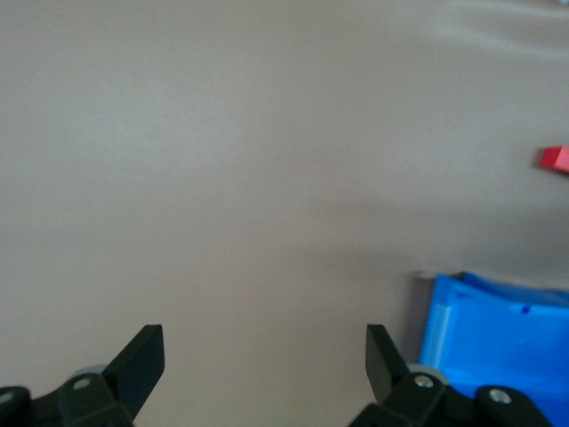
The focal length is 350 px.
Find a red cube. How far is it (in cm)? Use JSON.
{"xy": [555, 159], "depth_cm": 58.3}
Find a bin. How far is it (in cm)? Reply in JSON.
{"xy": [497, 347], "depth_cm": 64.9}
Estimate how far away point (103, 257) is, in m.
0.604
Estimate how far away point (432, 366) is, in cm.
58.9
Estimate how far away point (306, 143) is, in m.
0.589
